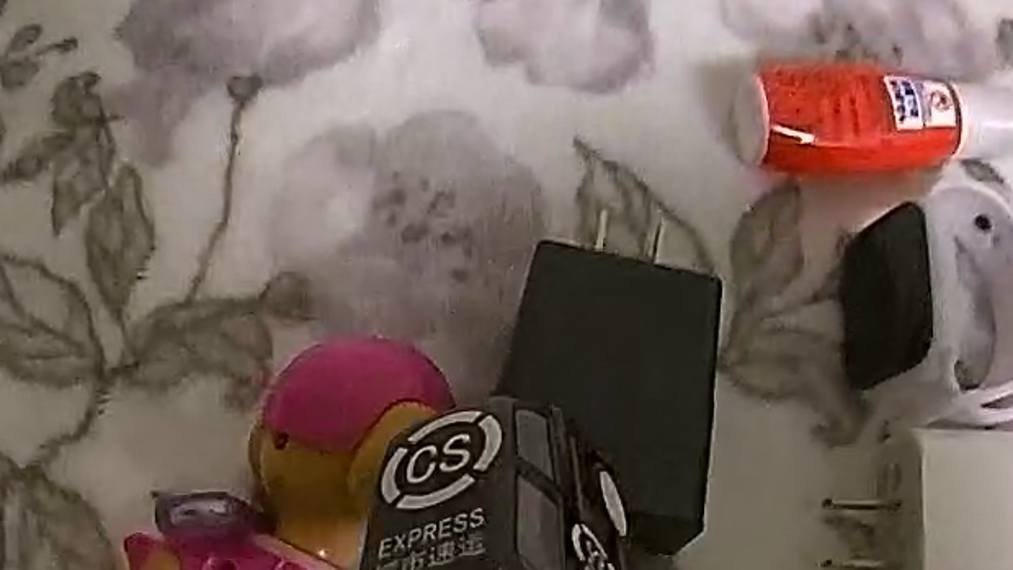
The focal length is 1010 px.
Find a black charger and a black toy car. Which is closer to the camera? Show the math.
Black charger: at (621, 369), depth ≈ 18.2 cm
Black toy car: at (474, 533), depth ≈ 11.7 cm
Depths: 11.7 < 18.2
Closer: black toy car
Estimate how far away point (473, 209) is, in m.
0.221
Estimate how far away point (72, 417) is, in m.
0.204
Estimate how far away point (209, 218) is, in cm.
22.0
